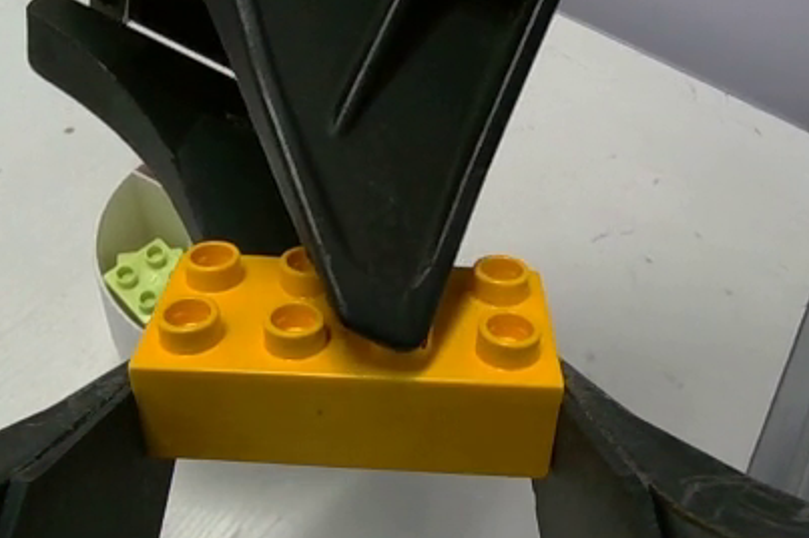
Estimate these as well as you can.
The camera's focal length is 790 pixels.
Give me the side offset to the yellow brick at [358, 384], measured from the fingertips. In inches, please.
right: 0.1 inches

